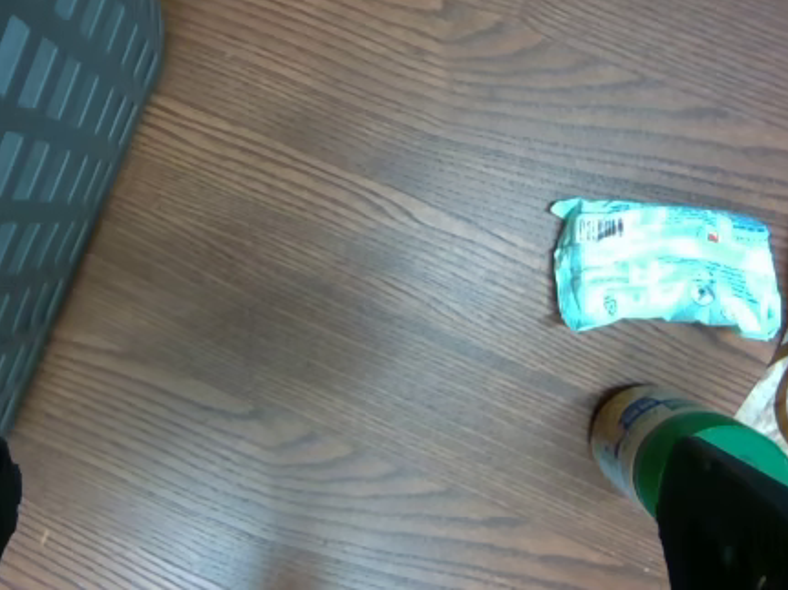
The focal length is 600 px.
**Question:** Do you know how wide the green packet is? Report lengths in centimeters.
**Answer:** Measured across, the green packet comes to 6.5 cm.

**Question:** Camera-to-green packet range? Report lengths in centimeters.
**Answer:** The green packet is at a depth of 33.8 cm.

